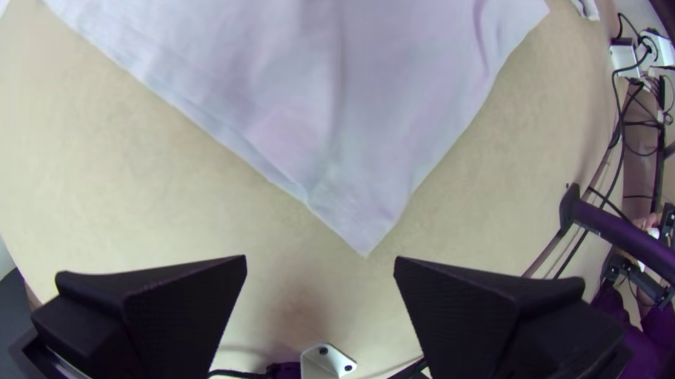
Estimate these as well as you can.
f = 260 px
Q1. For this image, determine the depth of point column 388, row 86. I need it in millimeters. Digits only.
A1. 144

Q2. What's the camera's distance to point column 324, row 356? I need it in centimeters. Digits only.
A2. 18.9

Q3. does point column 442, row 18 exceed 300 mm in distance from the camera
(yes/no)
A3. No.

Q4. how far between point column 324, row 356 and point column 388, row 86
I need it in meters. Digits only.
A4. 0.216

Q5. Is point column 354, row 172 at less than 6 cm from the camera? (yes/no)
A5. No.

